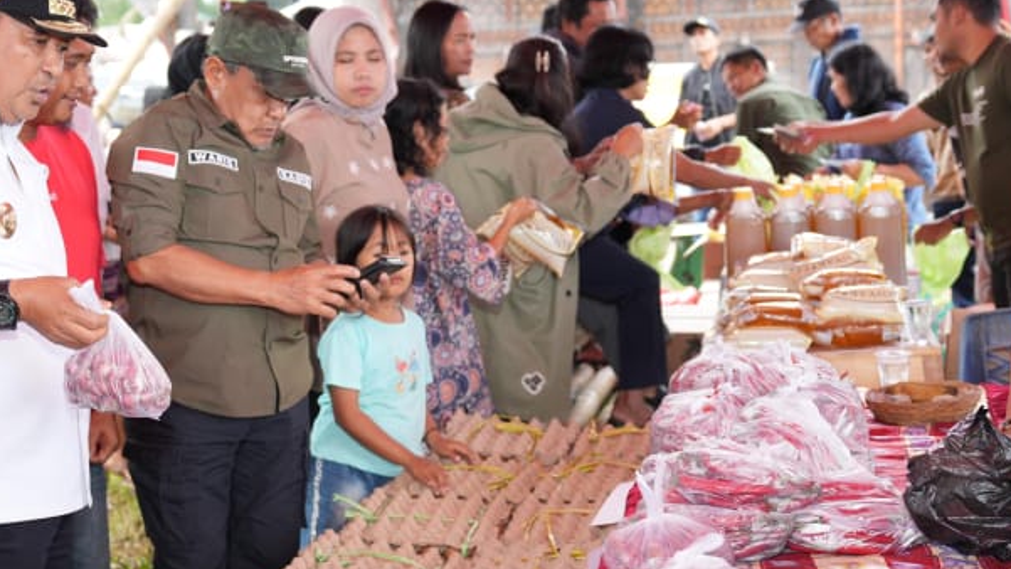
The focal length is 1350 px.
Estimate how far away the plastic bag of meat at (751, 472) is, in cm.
213.9
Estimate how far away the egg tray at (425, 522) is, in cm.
283.2
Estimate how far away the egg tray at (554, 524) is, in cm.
274.8
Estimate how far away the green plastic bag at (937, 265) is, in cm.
576.2
